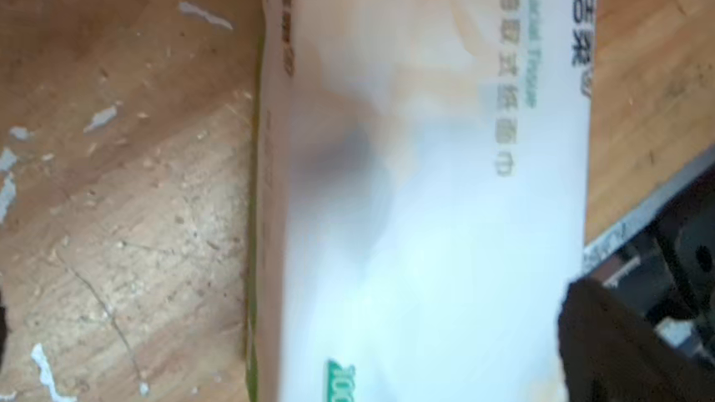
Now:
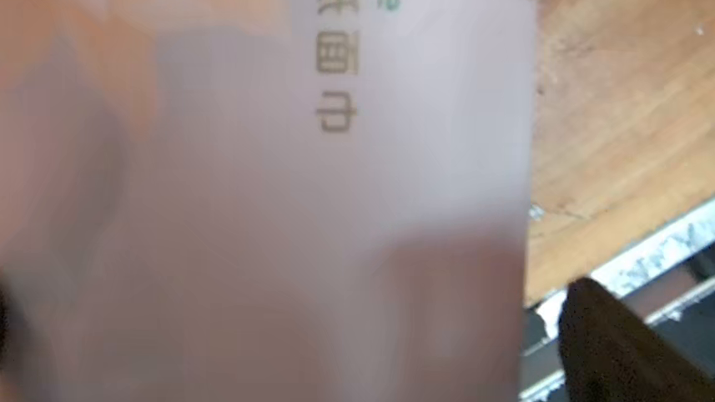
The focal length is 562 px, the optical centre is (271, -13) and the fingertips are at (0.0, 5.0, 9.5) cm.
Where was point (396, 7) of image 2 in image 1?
[534, 106]
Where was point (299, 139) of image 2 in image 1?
[486, 180]
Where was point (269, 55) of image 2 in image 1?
[472, 133]
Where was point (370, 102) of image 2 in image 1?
[521, 158]
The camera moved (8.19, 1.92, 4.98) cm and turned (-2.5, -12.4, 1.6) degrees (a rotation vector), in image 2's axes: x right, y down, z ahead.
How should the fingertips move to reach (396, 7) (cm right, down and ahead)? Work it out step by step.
Match in image 1: (534, 106)
Lens distortion: small
Corrected for the turn = (534, 106) rotated by (2.5, 12.4, -1.6) degrees = (702, 85)
Disparity in x = 702 - 396 = 306 px
Pixels from centre = 702 - 271 = 431 px
Depth = (focal length * move right - pixels from centre * move ahead) / disparity = (562 * 8.19 - 431 * 4.98) / 306 = (4602.78 - 2146.38) / 306 = 2456.4 / 306 = 8.0 cm
Right of the camera = (x - centre x) * depth / focal length = (396 - 271) * 8.0 / 562 = 1.8 cm
Down from the camera = (y - centre y) * depth / focal length = (7 - (-13)) * 8.0 / 562 = 0.3 cm
From the fingertips = (right, down, depth) - fingertips = (1.8, 0.3, 8.0) - (0.0, 5.0, 9.5) = (1.8, -4.7, -1.5) cm
Is that point where the fingertips would close? no
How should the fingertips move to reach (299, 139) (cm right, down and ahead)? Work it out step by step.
Match in image 1: (486, 180)
Lens distortion: small
Corrected for the turn = (486, 180) rotated by (2.5, 12.4, -1.6) degrees = (642, 165)
Disparity in x = 642 - 299 = 343 px
Pixels from centre = 642 - 271 = 371 px
Depth = (focal length * move right - pixels from centre * move ahead) / disparity = (562 * 8.19 - 371 * 4.98) / 343 = (4602.78 - 1847.58) / 343 = 2755.2 / 343 = 8.0 cm
Right of the camera ≈ 0.4 cm
Down from the camera ≈ 2.0 cm
From the fingertips = (right, down, depth) - fingertips = (0.4, 2.0, 8.0) - (0.0, 5.0, 9.5) = (0.4, -3.0, -1.5) cm
Is that point where the fingertips would close? no
